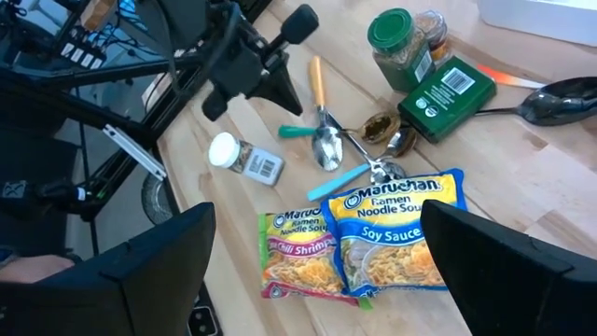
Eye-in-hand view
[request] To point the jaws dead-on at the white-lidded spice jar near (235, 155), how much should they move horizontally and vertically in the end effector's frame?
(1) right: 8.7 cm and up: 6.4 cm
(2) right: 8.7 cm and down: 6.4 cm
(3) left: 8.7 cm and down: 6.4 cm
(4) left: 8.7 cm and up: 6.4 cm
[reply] 3
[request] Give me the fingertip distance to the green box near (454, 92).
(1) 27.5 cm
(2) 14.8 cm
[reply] 1
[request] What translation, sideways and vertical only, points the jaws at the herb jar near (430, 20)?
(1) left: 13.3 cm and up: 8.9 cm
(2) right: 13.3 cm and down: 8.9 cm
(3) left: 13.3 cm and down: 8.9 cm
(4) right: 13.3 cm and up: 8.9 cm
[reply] 4
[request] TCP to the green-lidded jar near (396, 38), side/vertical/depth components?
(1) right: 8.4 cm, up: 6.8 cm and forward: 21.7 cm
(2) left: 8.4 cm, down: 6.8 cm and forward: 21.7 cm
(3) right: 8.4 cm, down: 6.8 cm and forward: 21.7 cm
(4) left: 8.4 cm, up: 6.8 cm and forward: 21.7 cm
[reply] 1
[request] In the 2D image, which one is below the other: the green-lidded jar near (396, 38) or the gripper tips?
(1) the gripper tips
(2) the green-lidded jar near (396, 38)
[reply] 1
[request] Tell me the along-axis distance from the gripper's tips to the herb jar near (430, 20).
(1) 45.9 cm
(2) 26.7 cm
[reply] 2
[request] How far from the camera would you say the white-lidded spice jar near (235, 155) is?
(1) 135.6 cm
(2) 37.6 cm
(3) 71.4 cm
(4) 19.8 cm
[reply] 2
